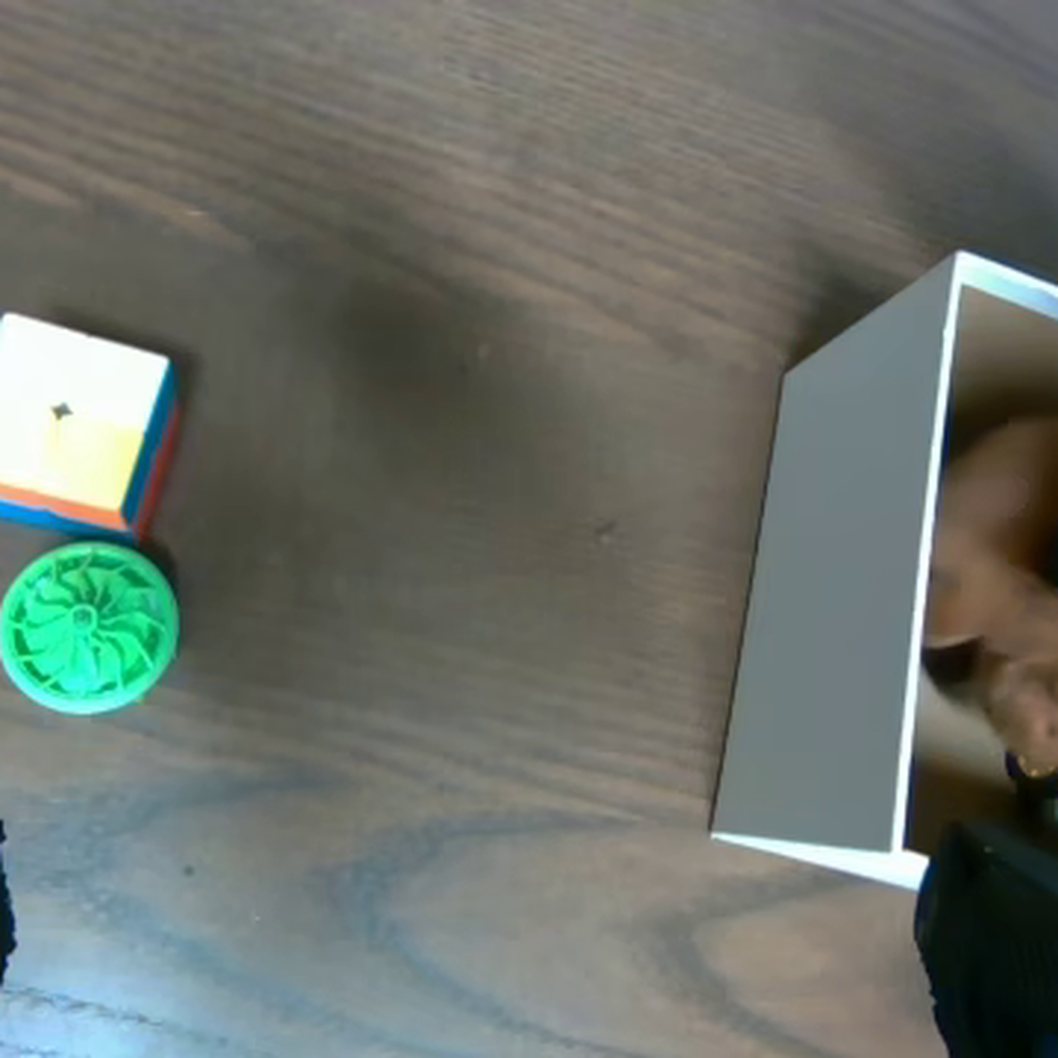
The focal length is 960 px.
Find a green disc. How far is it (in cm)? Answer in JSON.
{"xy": [86, 606], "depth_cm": 28.4}
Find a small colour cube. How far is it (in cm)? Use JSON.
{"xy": [63, 445], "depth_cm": 27.1}
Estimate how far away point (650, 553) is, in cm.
35.8
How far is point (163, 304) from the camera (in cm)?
34.0
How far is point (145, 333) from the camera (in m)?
0.336
